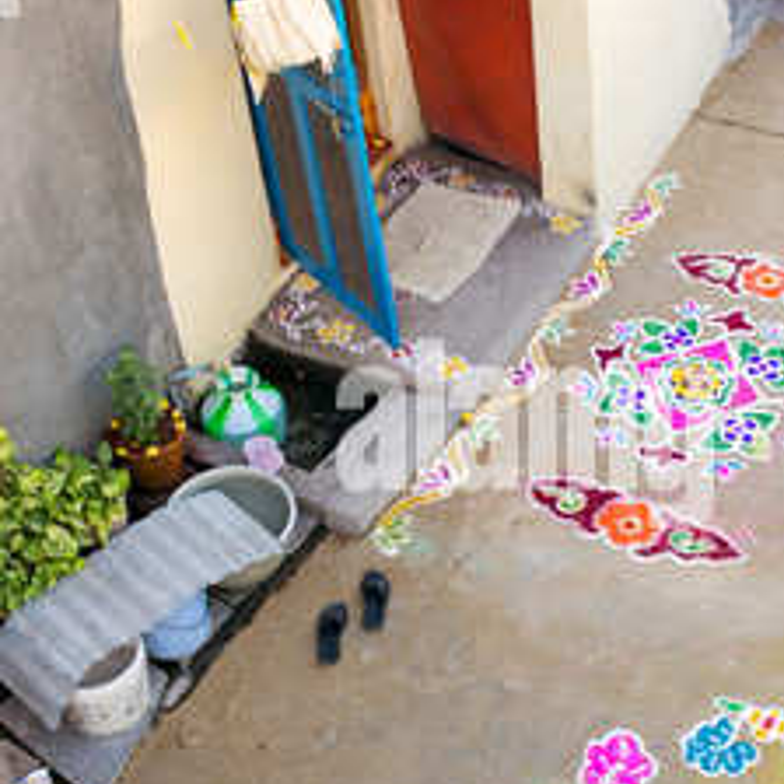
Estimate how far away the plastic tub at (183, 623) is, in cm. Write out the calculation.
Opposite edges: (149, 657), (210, 607)
Real size ≈ 32.1 cm
Size in pixels = √((210 - 149)² + (657 - 607)²) = 79 px
Focal length ≈ 1470 px
Depth = focal length × real size / size in pixels = 1470 × 32.1 / 79 = 597.3 cm
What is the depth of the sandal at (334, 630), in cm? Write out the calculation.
Opposite edges: (337, 602), (322, 665)
Real size ≈ 27.2 cm
Size in pixels = √((337 - 322)² + (665 - 602)²) = 65 px
Depth = focal length × real size / size in pixels = 1470 × 27.2 / 65 = 615.1 cm
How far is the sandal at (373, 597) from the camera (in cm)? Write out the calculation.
Opposite edges: (375, 570), (375, 632)
Real size ≈ 26.2 cm
Size in pixels = 632 - 570 = 62 px
Depth = focal length × real size / size in pixels = 1470 × 26.2 / 62 = 621.2 cm
